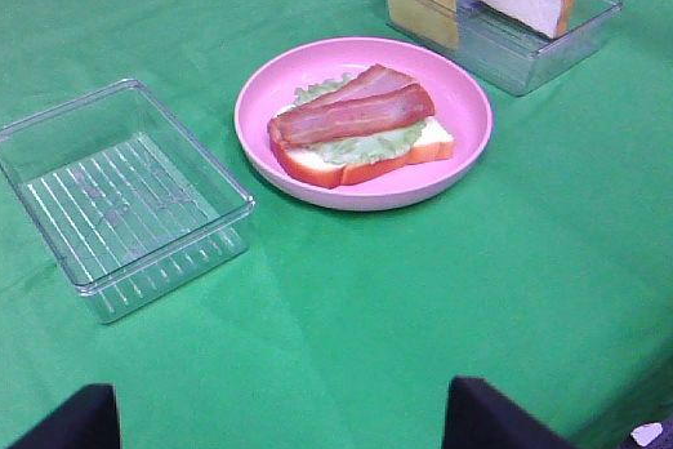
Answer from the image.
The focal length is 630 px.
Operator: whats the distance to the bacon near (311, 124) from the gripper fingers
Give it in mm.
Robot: about 421 millimeters
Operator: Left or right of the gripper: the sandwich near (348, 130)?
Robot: right
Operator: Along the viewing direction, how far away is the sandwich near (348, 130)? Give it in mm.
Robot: about 511 millimeters
